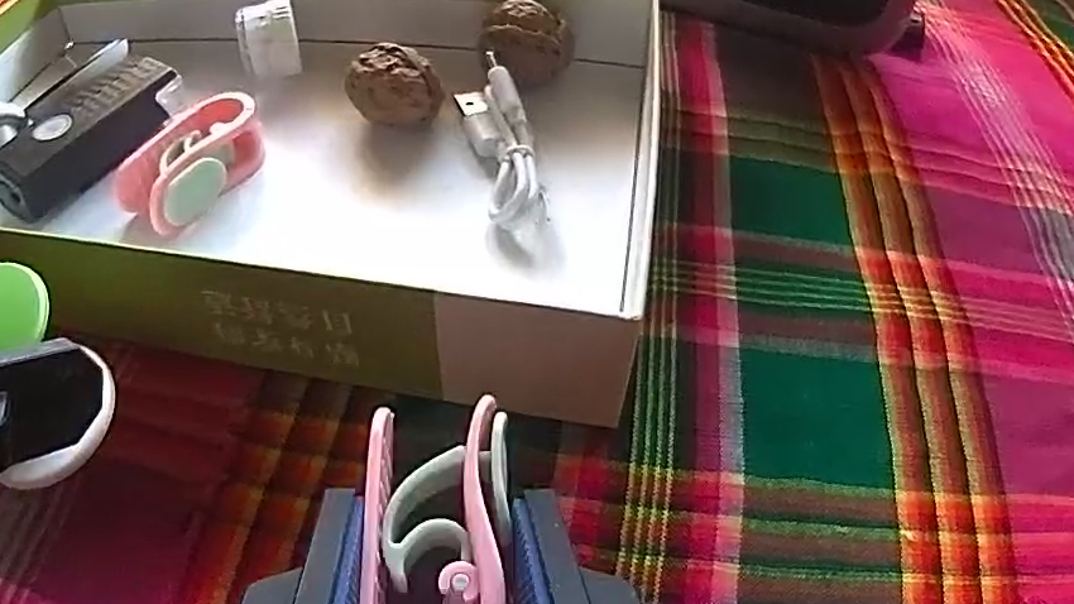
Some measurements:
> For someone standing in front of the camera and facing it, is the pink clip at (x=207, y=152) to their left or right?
right
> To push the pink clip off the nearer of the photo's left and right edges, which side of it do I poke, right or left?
right
